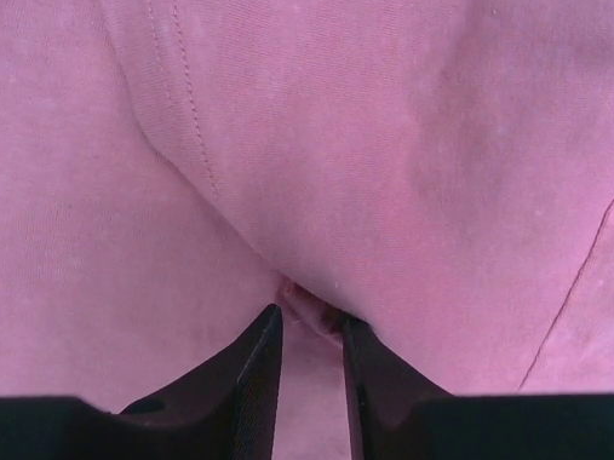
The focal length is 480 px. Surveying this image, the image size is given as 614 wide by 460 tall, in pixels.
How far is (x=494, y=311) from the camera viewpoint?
15.3 cm

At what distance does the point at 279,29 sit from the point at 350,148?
0.04m

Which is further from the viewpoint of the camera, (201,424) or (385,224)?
(385,224)

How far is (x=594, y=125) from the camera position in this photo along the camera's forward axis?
0.446 ft

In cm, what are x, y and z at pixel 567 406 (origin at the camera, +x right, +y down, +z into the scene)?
(1.9, 1.3, 3.2)

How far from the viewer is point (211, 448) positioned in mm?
65

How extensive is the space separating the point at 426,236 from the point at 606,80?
6.7 centimetres

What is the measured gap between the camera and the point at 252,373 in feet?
0.31

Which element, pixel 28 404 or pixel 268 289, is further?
pixel 268 289

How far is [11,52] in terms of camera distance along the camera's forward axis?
127mm

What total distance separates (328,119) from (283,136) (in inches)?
0.55

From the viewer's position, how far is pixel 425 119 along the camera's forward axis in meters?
0.14

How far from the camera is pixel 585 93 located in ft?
0.44

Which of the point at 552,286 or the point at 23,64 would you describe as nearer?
the point at 23,64

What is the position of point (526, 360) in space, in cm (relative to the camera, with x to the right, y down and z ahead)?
(7.6, 4.5, 15.8)

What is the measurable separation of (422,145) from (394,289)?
45mm

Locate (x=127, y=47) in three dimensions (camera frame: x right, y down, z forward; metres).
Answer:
(-0.045, -0.046, 0.124)

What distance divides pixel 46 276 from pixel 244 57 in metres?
0.09

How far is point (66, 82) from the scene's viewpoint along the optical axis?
130mm

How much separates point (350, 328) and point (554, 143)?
82 mm

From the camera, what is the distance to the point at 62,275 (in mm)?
141

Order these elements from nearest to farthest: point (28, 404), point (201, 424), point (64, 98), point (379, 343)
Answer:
1. point (28, 404)
2. point (201, 424)
3. point (379, 343)
4. point (64, 98)

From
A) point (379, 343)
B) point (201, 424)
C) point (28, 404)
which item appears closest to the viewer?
point (28, 404)
